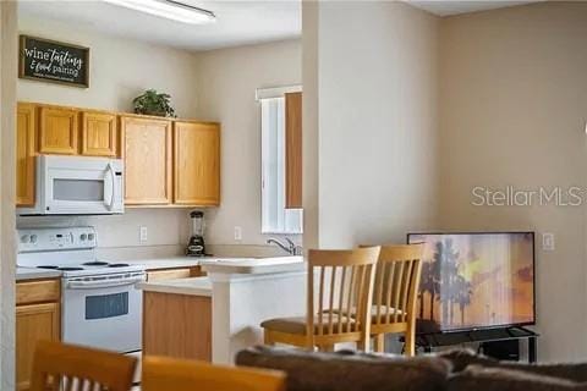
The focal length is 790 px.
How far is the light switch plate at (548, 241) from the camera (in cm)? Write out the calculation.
Edges: (548, 232), (548, 250)
Real size ~ 12.2 cm
Size in pixels = 250 - 232 = 18 px
Depth = focal length * real size / size in pixels = 790 * 12.2 / 18 = 535.4 cm
